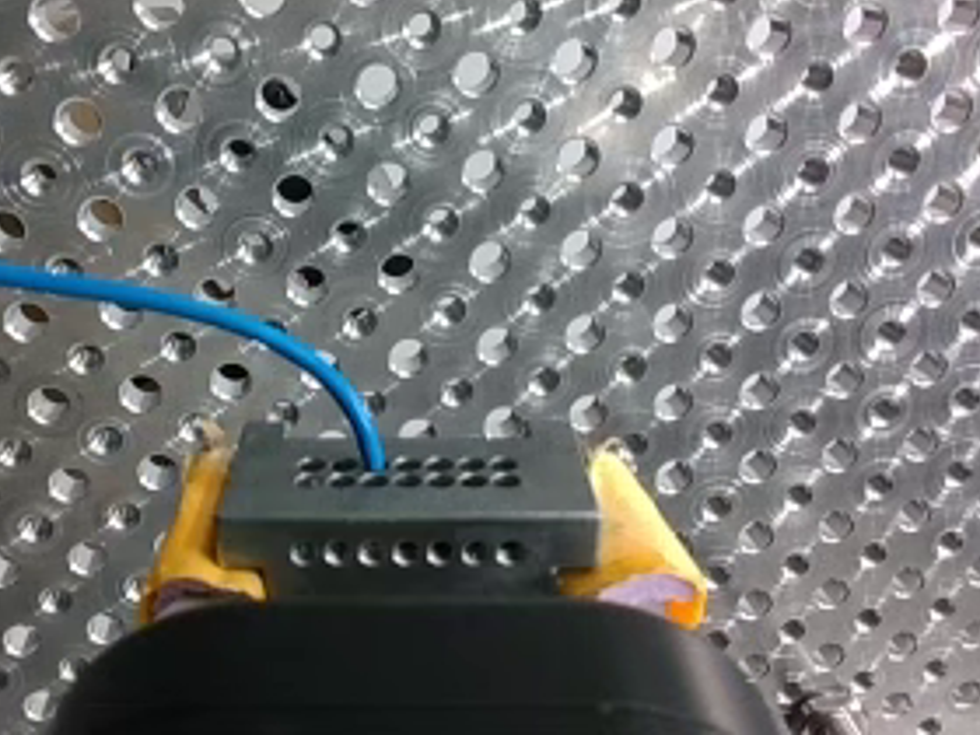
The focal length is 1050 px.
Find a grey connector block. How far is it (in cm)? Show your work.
Pixel: (453, 526)
Opposite edges: (222, 511), (596, 511)
Span in pixels = 596 - 222 = 374 px
Actual span ≈ 4.0 cm
Distance from the camera = focal length × actual span / span in pixels = 1050 × 4.0 / 374 = 11.2 cm
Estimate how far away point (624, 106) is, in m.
0.218
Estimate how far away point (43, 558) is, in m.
0.247
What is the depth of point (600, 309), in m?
0.235
